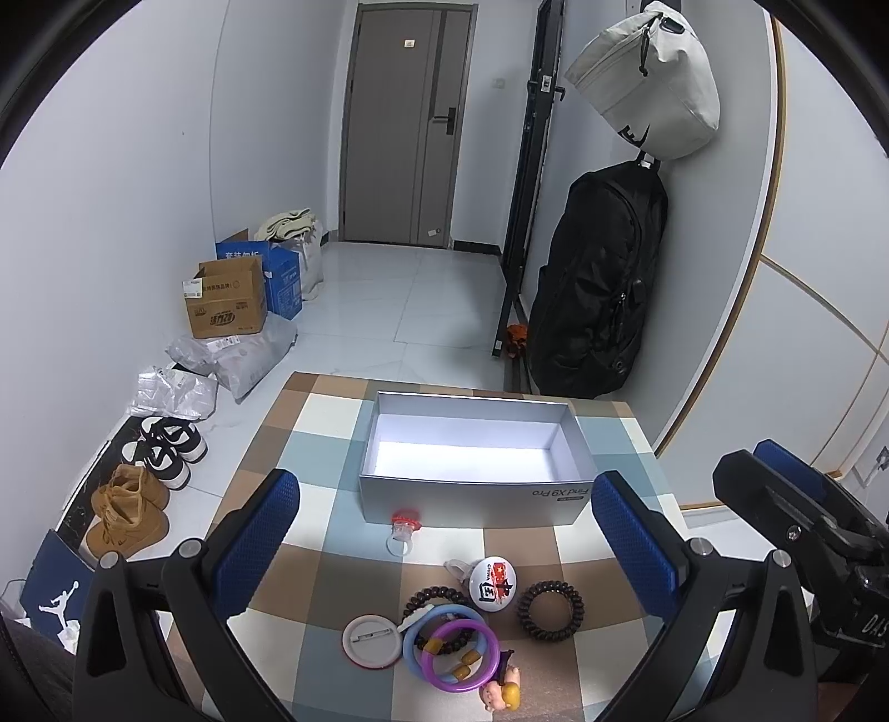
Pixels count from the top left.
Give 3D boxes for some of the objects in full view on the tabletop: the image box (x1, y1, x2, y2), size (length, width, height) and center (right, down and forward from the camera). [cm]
1. silver gray box: [359, 392, 595, 528]; [18.9, 10.6, 6.1]; [2.8, 8.4, 27.9] cm

